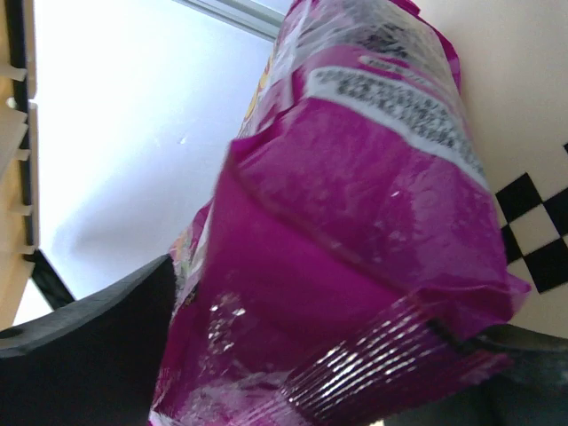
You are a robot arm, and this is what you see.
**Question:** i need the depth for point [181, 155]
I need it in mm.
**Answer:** 514

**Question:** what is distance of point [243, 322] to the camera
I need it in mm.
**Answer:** 95

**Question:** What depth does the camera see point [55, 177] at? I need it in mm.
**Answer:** 445

